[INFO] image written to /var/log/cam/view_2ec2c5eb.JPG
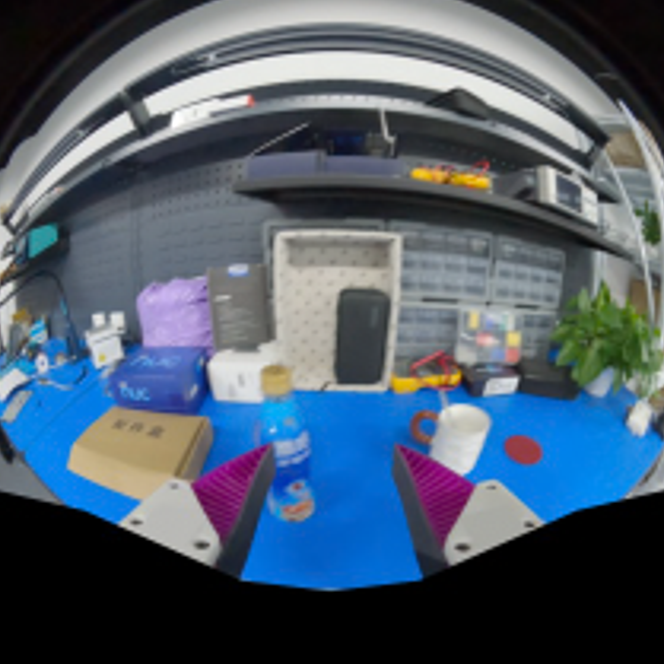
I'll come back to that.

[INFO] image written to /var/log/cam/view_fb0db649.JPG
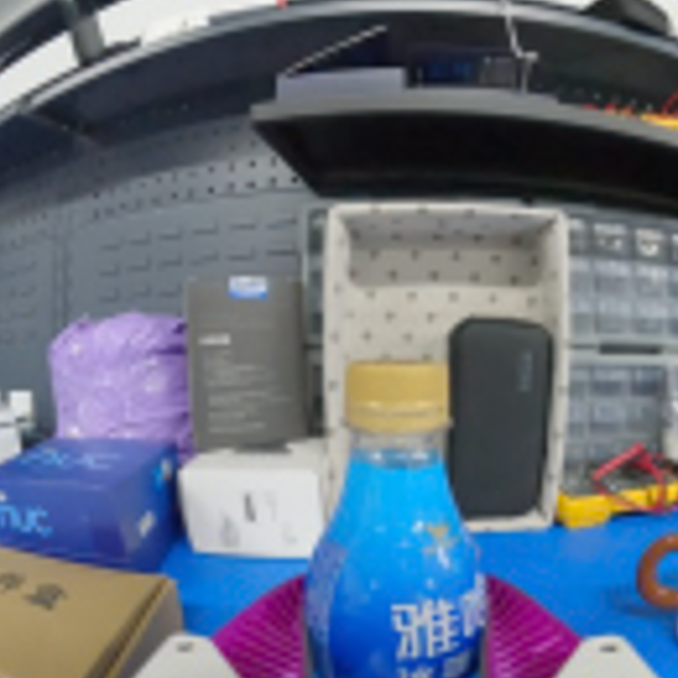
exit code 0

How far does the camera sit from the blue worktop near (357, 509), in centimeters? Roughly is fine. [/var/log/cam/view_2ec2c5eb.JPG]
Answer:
approx. 32 cm
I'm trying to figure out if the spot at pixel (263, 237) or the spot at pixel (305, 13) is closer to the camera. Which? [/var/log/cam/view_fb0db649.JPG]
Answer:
the spot at pixel (305, 13)
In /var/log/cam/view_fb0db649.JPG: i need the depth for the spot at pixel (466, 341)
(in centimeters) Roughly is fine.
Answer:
approx. 44 cm
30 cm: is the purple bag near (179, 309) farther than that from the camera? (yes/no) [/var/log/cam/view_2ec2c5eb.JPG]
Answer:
yes
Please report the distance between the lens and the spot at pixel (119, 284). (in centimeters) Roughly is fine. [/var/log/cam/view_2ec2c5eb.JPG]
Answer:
approx. 82 cm
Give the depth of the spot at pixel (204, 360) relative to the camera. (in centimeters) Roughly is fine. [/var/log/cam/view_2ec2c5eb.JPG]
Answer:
approx. 60 cm
